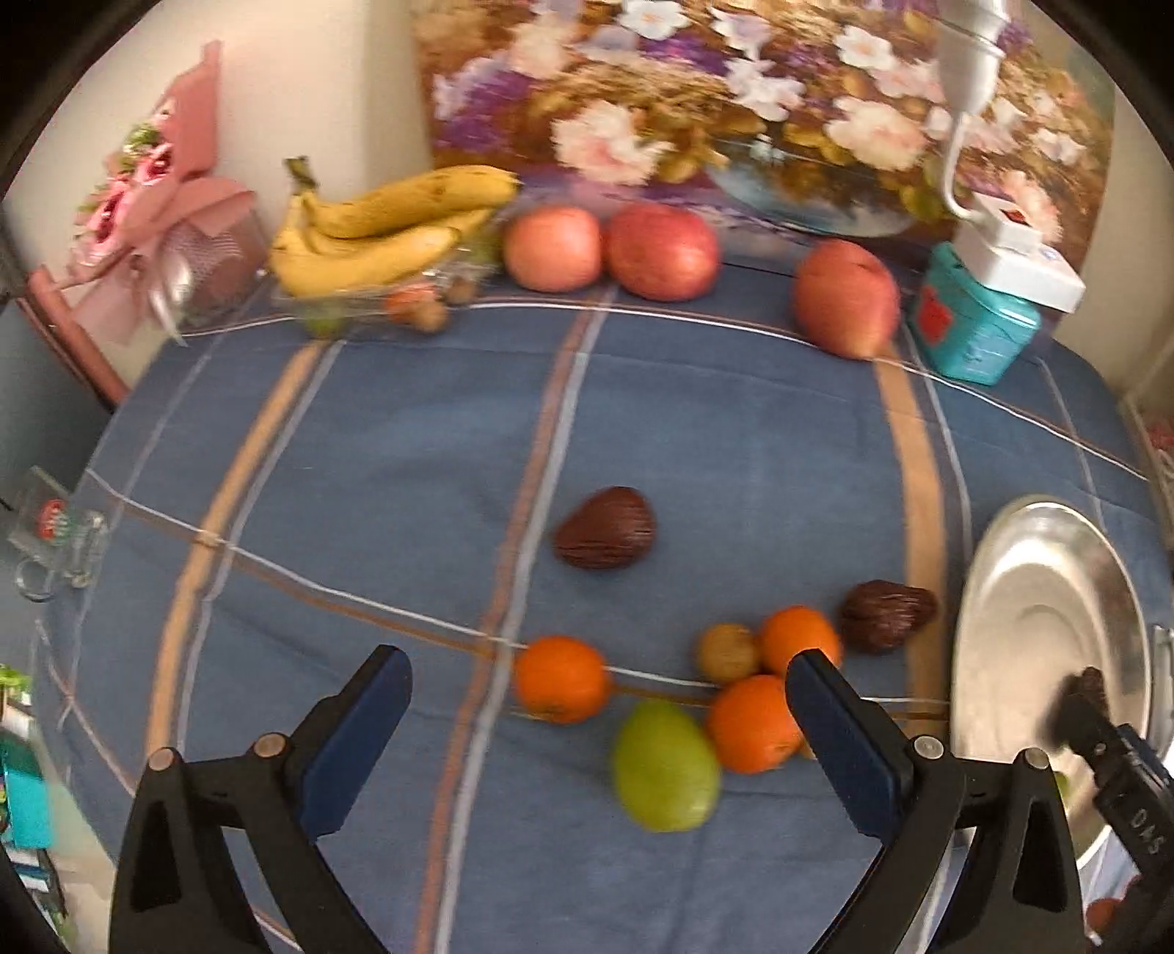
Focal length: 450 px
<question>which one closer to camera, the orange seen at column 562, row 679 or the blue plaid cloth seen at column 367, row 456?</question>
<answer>the orange</answer>
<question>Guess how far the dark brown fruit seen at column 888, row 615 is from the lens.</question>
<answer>158 millimeters</answer>
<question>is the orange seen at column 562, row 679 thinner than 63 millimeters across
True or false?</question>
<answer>true</answer>
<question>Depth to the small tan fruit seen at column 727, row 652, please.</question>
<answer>166 millimeters</answer>
